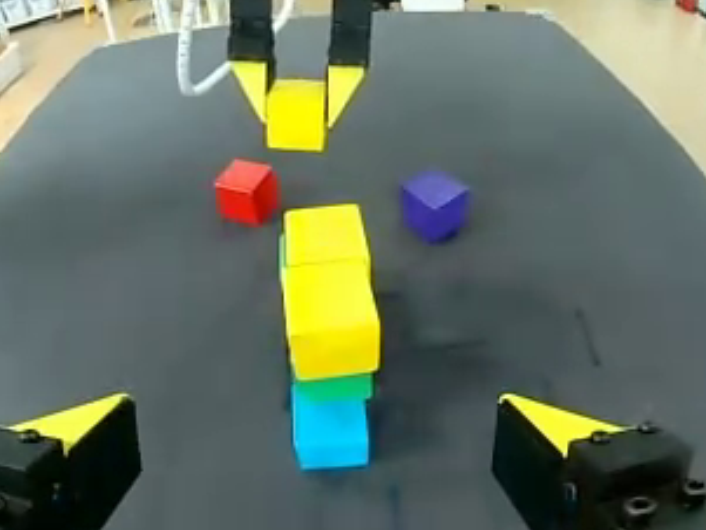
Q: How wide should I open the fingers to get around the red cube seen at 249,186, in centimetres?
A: Around 4.1 cm, I'd say.
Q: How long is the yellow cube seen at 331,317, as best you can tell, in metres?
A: Best guess, 0.041 m.
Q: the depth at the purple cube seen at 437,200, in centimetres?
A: It's 29.6 cm away.
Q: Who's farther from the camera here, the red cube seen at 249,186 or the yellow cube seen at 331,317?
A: The more distant is the red cube.
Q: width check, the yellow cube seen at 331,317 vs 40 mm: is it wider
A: no
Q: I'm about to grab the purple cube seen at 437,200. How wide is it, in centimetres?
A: 4.1 cm wide.
